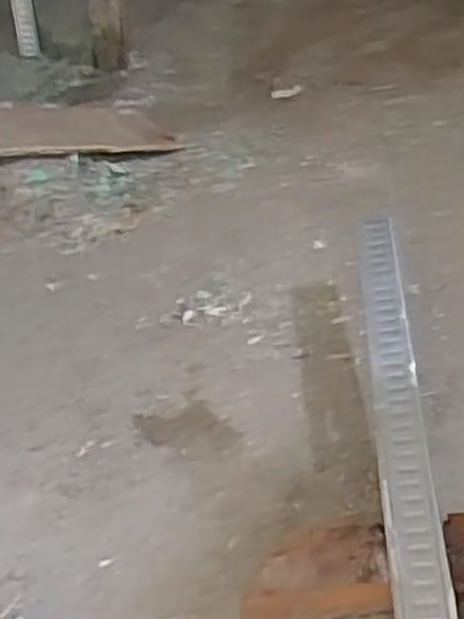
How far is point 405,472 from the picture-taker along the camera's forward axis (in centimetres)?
55.1

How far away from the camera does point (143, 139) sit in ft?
3.62

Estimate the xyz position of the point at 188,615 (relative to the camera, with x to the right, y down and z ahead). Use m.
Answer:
(-0.029, 0.205, 0.566)

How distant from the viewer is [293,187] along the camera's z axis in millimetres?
1000

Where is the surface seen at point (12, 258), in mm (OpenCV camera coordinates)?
(-234, -55, 907)

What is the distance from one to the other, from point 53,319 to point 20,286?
0.06 metres

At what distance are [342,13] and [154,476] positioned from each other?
1.01 metres

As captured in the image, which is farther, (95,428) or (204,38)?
(204,38)

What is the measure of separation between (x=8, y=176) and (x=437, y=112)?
0.55m

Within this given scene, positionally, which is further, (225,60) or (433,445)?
(225,60)

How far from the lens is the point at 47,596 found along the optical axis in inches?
23.82

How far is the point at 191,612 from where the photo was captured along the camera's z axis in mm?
568

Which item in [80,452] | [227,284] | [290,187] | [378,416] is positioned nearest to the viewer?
[378,416]

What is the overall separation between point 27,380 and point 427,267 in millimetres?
400

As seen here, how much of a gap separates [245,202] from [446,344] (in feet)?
1.16

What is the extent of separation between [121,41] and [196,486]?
895 mm

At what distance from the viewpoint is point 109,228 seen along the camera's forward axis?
0.95m

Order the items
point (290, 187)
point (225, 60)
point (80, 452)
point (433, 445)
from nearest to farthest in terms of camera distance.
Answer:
point (433, 445) < point (80, 452) < point (290, 187) < point (225, 60)

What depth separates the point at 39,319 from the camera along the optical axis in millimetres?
859

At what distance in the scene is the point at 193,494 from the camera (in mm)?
650

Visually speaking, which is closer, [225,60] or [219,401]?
[219,401]

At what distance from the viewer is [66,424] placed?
29.16 inches

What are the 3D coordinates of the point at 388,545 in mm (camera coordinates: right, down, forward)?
(98, 147, 514)
